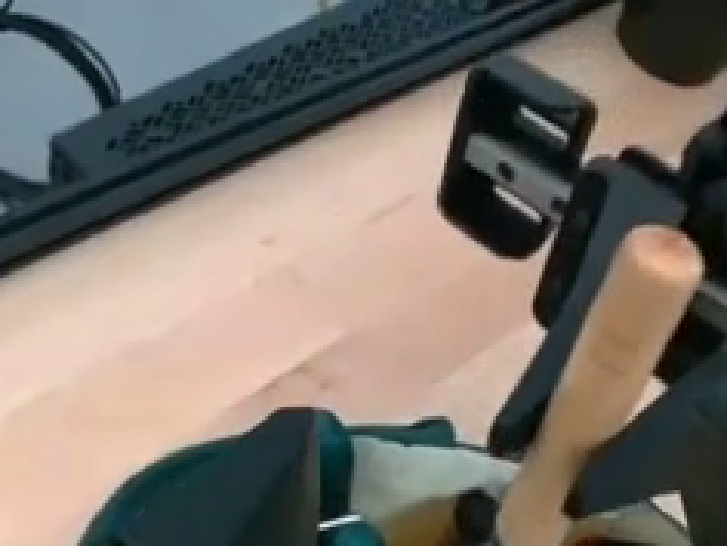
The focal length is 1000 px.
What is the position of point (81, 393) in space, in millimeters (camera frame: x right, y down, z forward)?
(-124, 53, 444)

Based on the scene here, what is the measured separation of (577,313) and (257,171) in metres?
0.348

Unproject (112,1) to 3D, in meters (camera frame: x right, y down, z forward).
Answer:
(-0.472, -0.512, 1.893)

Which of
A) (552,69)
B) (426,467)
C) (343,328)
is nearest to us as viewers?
(426,467)

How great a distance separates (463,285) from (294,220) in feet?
0.321

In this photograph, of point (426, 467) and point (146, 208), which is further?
point (146, 208)

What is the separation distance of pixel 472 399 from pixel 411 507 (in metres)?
0.201

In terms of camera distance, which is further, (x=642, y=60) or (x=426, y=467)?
(x=642, y=60)

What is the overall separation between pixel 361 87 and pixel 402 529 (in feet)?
1.152

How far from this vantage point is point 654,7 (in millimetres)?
679

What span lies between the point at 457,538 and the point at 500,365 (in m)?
0.220

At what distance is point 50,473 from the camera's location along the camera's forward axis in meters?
0.419

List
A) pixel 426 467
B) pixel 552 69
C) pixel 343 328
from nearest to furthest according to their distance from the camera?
pixel 426 467 → pixel 343 328 → pixel 552 69

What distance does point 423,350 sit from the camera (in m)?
0.508

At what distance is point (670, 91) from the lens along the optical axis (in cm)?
70.4

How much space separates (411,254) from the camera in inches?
21.47

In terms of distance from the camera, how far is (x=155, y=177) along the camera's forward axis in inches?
20.23

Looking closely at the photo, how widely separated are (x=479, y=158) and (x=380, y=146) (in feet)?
0.997

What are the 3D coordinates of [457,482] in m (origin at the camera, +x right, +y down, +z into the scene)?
(0.029, 0.064, 0.305)

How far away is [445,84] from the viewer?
2.100 feet

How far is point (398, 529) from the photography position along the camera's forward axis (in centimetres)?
30.2

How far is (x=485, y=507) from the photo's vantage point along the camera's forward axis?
303mm
